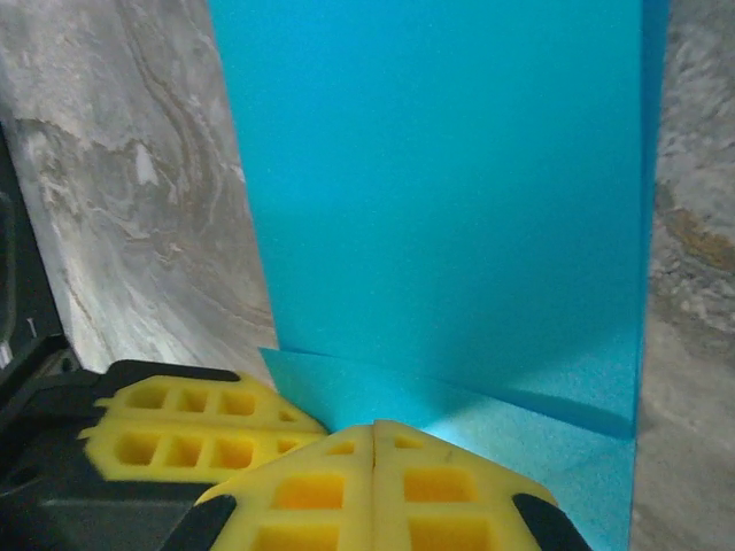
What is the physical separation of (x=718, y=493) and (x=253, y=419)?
10.6 cm

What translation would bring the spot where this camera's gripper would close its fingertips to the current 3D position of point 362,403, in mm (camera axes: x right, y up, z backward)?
(-3, 1, -28)

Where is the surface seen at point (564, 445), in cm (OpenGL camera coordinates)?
(3.6, -3.1, -8.2)

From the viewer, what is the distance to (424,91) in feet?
0.281

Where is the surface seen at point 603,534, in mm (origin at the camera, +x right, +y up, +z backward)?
(43, -47, -81)

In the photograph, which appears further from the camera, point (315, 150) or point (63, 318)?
point (63, 318)

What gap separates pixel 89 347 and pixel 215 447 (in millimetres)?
293

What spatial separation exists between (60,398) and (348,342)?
3.16 inches

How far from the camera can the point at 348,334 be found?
0.391ft

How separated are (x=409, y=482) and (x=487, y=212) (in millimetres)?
48

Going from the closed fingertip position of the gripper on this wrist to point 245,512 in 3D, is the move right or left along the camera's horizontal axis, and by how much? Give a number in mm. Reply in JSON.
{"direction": "left", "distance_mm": 18}

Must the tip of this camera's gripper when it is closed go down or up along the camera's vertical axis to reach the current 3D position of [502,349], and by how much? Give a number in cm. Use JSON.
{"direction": "up", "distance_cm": 2.1}

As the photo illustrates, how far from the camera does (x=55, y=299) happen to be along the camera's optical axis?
396mm

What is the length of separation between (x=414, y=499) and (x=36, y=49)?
0.327m

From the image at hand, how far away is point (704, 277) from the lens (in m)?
0.062

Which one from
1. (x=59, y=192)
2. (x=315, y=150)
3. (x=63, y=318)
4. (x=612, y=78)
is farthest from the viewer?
(x=63, y=318)

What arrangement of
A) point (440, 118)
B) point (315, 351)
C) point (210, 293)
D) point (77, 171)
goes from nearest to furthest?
point (440, 118)
point (315, 351)
point (210, 293)
point (77, 171)

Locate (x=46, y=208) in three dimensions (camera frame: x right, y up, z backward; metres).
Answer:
(-0.246, 0.052, -0.339)

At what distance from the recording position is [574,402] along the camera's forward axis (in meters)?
0.079

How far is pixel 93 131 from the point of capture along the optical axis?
0.226m

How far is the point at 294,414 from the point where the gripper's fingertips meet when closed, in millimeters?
48

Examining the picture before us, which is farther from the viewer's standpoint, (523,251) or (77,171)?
(77,171)

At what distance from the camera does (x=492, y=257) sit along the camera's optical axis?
8.4 cm

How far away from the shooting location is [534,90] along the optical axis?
7.1 cm

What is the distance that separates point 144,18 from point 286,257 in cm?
10.8

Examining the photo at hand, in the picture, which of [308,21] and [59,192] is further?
[59,192]

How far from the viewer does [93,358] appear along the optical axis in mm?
344
